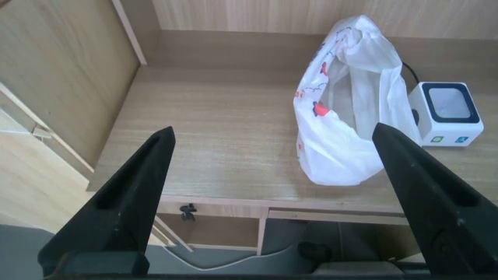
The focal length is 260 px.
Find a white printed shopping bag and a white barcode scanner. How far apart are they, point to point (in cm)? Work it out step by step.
White printed shopping bag: pixel (351, 117), depth ≈ 53.0 cm
White barcode scanner: pixel (450, 113), depth ≈ 46.9 cm
Gap in the image plane ≈ 15.8 cm
Depth gap = 53.0 - 46.9 = 6.1 cm
Total distance = √(gap in the image plane² + depth gap²) = √(15.8² + 6.1²) = 16.9 cm
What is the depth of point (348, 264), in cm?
102.2
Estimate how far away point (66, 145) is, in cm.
43.2
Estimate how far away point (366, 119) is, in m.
0.505
